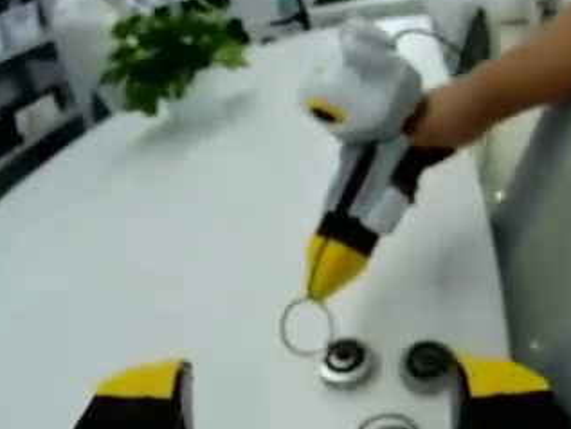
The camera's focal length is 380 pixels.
Could you estimate how far the potted plant located at <164, 49> is from the camera in cm?
75.9
Could you estimate how far the wheels located at <346, 363> is from the camera in cm?
26.5
Could you estimate how far the point at <89, 383> is from the camera in cm?
32.4
